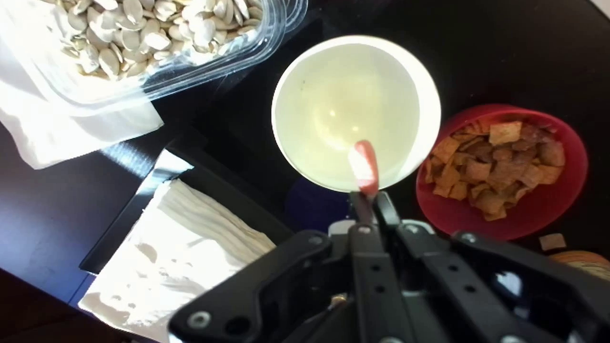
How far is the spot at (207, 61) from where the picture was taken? 23.4 centimetres, roughly.
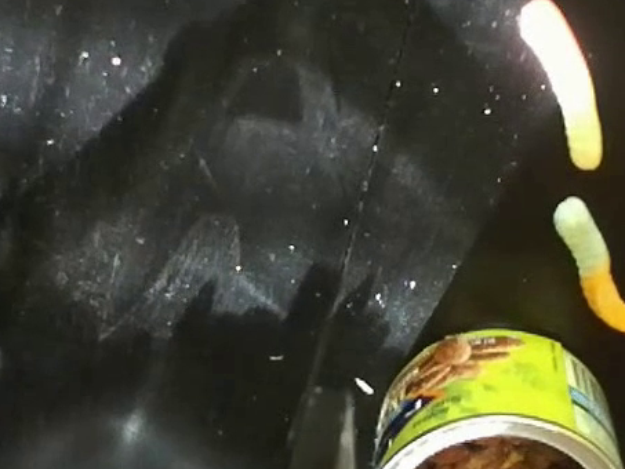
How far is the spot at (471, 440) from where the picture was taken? 32.1 centimetres, roughly.
